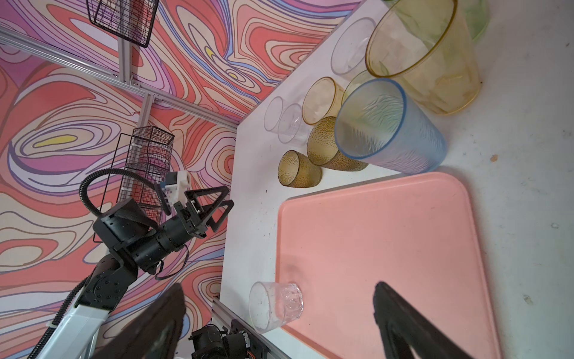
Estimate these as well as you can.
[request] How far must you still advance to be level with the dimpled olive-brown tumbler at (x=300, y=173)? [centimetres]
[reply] 30.1
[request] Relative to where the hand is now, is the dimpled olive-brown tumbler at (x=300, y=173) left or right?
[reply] right
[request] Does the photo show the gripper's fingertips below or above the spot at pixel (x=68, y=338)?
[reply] above
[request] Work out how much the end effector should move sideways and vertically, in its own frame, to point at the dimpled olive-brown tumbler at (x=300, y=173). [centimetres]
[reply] right by 4.2, down by 8.2
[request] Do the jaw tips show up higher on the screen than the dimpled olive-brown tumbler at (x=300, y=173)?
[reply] no
